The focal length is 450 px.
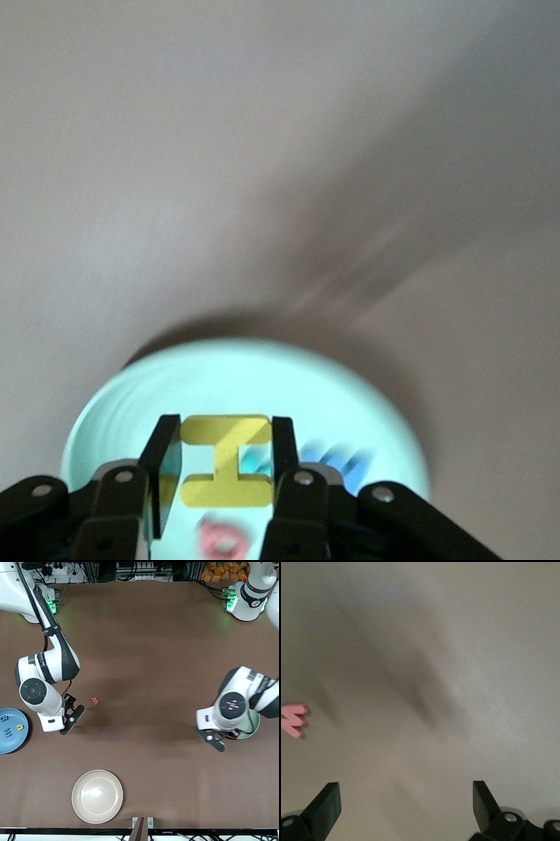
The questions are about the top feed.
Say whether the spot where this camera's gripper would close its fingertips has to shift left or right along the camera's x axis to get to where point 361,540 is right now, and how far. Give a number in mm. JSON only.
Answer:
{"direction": "right", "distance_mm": 39}

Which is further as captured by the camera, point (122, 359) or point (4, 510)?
point (122, 359)

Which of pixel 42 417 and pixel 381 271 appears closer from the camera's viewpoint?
pixel 381 271

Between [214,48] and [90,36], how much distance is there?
56 mm

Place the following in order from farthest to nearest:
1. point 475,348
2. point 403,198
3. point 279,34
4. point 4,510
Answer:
1. point 475,348
2. point 403,198
3. point 279,34
4. point 4,510

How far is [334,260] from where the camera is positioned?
0.23m

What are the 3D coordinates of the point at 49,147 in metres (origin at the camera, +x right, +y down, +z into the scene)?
(-0.112, -0.065, 0.214)

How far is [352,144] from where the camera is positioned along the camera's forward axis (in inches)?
8.23

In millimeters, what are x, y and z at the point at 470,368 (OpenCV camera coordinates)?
(100, 47, 243)

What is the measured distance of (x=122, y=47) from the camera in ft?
0.65

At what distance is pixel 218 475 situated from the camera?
0.15 meters

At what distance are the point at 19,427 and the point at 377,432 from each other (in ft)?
0.70

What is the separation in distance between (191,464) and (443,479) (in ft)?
0.49

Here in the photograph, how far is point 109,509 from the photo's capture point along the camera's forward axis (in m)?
0.10

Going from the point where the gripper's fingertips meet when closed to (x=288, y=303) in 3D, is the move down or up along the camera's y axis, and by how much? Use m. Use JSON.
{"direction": "up", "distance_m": 0.052}

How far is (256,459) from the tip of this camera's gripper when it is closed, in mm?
36

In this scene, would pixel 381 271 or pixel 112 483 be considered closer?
pixel 112 483

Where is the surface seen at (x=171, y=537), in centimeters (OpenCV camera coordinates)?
(-7.0, 16.7, 28.5)

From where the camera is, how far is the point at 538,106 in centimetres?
20.2

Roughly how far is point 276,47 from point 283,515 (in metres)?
0.18

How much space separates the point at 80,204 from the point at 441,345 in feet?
0.65

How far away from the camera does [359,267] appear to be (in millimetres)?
228

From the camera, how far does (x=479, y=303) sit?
0.23 metres

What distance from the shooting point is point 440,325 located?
0.24m

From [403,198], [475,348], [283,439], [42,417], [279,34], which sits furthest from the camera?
[42,417]

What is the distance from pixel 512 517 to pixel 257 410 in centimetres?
16.8

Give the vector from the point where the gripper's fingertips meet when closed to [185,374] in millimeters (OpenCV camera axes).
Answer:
(-32, -12, 79)
